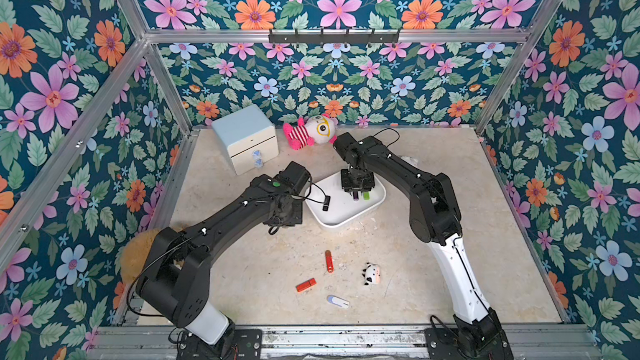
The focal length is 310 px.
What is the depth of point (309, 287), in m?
0.843
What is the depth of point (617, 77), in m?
0.697
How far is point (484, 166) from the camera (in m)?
1.121
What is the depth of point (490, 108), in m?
1.168
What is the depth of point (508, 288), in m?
0.845
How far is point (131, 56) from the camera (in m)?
0.874
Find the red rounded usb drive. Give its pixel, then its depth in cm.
(328, 254), 90.0 cm
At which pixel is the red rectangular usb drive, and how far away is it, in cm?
(310, 282), 85.0 cm
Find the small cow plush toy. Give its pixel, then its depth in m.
(371, 272), 0.847 m
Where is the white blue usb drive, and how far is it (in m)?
(331, 298), 0.823 m
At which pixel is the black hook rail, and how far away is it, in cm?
(370, 37), 94.3 cm
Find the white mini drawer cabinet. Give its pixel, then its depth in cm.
(250, 139), 100.7 cm
